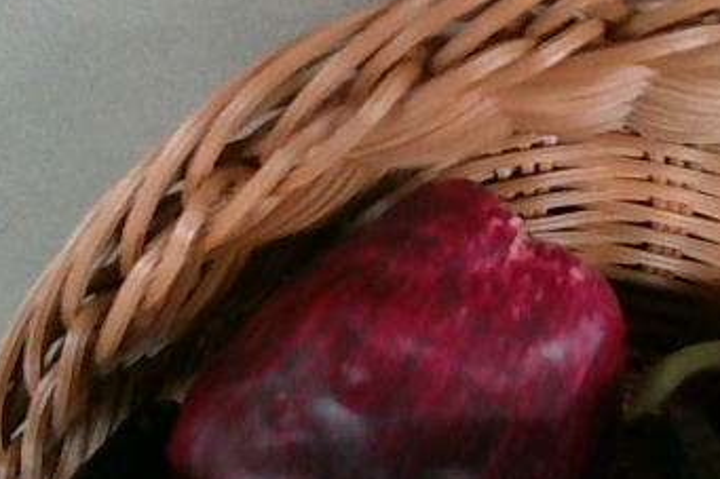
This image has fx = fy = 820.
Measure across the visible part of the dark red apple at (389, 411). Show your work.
Real size ≈ 7.1 cm
Opposite edges: (182, 411), (617, 411)
Size in the image = 617 - 182 = 435 px
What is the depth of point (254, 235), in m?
0.13
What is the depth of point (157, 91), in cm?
17.1
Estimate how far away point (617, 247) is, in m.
0.17
